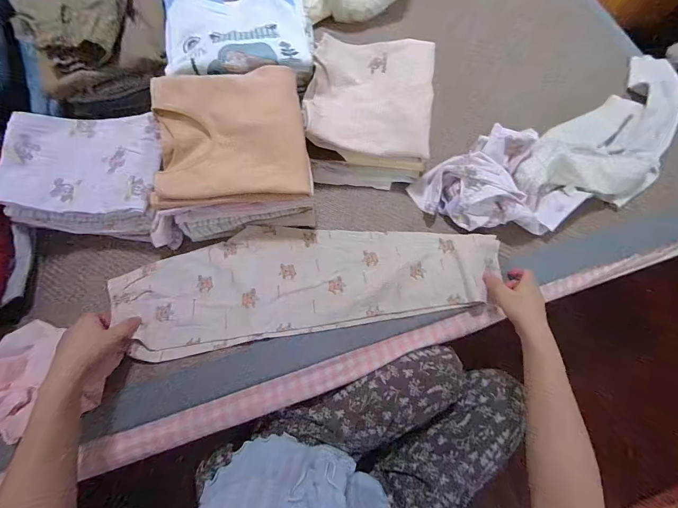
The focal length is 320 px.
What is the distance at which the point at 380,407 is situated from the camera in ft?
1.58

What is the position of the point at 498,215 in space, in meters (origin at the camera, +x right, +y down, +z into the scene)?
(0.274, -0.067, 0.547)

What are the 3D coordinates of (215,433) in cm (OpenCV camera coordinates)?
(-19.3, 28.2, 49.8)

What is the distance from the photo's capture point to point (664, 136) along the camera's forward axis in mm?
616

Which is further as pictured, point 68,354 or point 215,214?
point 215,214

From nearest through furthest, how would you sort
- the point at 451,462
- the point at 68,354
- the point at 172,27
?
1. the point at 68,354
2. the point at 451,462
3. the point at 172,27

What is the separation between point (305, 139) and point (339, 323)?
30.6 cm

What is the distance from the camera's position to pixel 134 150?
52.1 centimetres

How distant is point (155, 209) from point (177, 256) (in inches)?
3.54

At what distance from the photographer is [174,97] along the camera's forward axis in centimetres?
50.1

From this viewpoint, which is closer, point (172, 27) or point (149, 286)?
point (149, 286)

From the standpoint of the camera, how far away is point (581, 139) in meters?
0.61

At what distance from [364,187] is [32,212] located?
0.55 meters

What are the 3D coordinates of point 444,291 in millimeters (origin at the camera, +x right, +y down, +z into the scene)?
(179, 64, 538)

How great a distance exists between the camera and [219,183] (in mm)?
498

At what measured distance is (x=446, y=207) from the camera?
576 mm

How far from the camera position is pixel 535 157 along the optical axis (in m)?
0.55

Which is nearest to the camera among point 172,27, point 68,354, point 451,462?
point 68,354

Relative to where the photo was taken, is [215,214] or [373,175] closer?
[215,214]

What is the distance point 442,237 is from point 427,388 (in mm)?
253

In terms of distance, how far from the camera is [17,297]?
1.733ft

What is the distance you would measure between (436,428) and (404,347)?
0.490 feet

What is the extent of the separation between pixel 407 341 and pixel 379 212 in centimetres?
23.6
